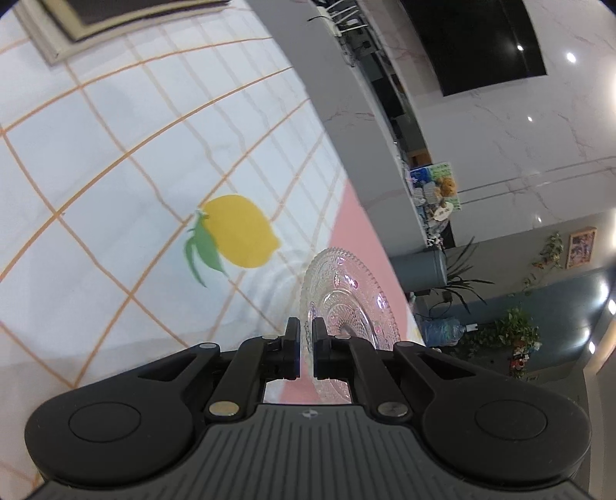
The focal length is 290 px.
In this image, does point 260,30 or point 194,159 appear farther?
point 260,30

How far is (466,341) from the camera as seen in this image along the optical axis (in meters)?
2.54

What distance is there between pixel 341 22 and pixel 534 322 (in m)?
3.11

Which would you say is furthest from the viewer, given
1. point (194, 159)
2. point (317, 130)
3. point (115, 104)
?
point (317, 130)

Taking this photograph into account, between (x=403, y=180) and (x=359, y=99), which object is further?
(x=403, y=180)

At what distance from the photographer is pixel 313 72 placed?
1174 mm

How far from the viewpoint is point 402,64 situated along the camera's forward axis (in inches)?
49.11

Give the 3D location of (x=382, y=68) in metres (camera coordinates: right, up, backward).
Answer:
(0.405, 1.050, -1.296)

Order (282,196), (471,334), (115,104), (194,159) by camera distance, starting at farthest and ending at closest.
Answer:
1. (471,334)
2. (282,196)
3. (194,159)
4. (115,104)

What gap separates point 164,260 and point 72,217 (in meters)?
0.05

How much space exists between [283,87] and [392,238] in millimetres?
1624

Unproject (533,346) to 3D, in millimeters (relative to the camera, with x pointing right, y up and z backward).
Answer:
(2464, -969, -2334)

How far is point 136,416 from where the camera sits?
0.165 ft

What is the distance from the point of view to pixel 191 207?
5.69 inches

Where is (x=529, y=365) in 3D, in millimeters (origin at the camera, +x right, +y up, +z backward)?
(2984, -1454, -2854)

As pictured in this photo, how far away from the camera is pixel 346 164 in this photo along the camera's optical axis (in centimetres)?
150.7

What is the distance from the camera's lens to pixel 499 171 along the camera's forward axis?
1501 mm

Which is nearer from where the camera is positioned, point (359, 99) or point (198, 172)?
point (198, 172)

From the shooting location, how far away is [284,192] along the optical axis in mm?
229

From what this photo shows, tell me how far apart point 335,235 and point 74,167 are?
24.8 cm

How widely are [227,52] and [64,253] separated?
0.679 feet

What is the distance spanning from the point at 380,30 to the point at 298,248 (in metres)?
1.55

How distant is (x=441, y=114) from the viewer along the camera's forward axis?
138.3cm
